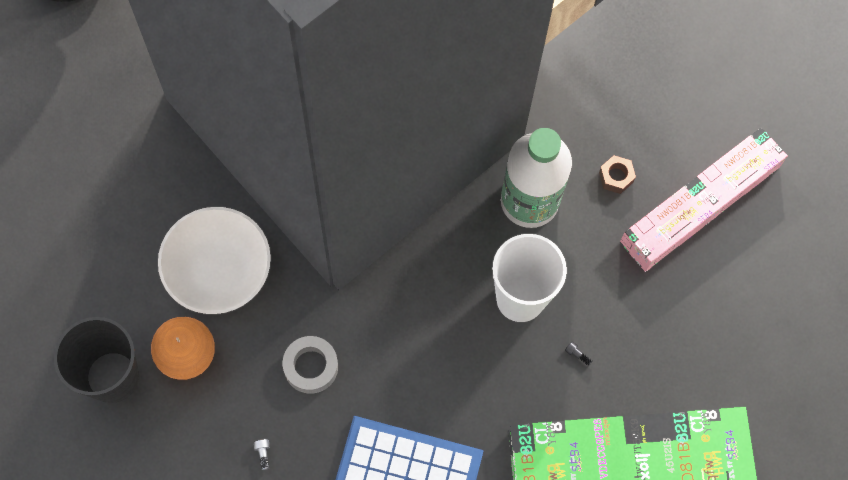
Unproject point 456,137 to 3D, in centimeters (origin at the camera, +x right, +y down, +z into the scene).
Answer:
(3.0, -9.4, 130.9)

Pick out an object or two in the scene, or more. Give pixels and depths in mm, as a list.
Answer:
- nut (622,166): 1474 mm

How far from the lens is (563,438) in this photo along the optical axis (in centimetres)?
137.0

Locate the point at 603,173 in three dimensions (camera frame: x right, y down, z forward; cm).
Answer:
(18.4, -6.8, 146.5)

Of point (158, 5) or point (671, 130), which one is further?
point (671, 130)

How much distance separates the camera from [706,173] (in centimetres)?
144.8

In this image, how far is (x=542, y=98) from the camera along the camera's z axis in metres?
1.508

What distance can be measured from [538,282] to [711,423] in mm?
218

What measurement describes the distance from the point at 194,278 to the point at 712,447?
1.757 feet

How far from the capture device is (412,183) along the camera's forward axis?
132.5 centimetres

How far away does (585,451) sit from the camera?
136.6cm

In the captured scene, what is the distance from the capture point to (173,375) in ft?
4.507

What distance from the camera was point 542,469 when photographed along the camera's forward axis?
4.463 ft

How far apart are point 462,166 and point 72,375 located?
424mm

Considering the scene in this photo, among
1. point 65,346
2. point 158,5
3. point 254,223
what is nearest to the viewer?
point 158,5

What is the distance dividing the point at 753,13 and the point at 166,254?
67.5cm

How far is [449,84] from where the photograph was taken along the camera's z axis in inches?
46.19
